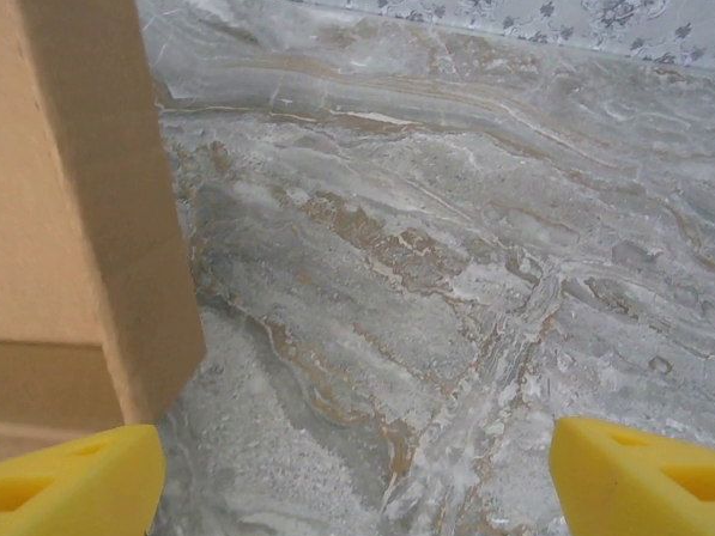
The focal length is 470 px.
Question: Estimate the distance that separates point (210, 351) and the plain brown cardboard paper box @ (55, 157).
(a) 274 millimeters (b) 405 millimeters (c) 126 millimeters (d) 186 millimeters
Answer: (d)

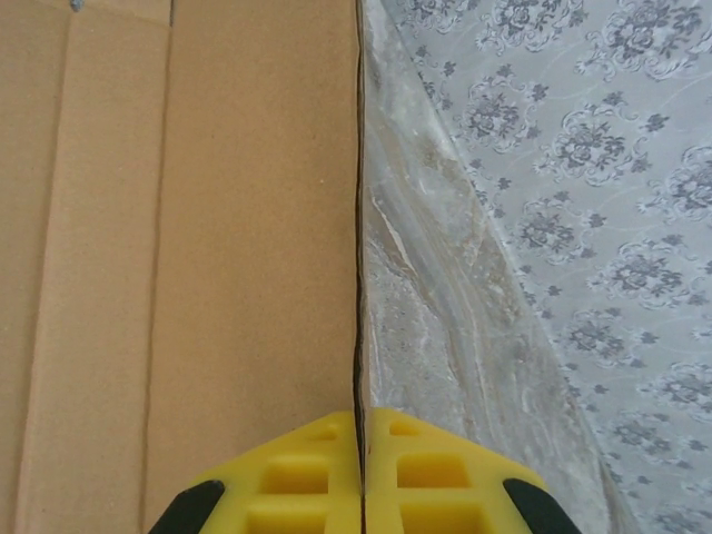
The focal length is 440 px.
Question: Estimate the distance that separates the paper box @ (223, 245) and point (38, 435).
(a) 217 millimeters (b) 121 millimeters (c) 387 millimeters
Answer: (b)

